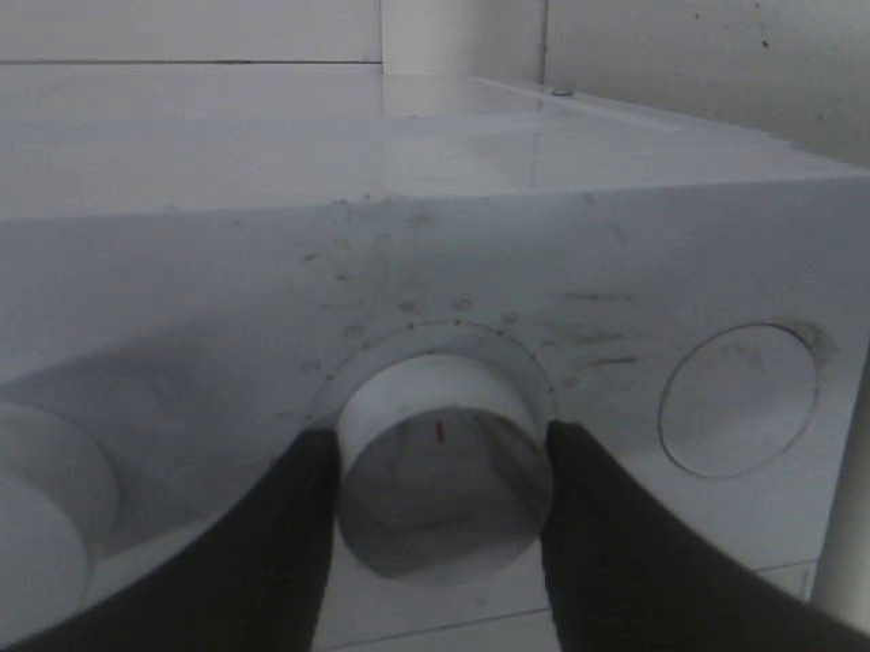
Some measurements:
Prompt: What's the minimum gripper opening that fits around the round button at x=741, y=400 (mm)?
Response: About 35 mm.

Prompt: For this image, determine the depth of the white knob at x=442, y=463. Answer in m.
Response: I'd say 0.107 m.

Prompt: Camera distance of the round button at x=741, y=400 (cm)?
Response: 13.8 cm from the camera.

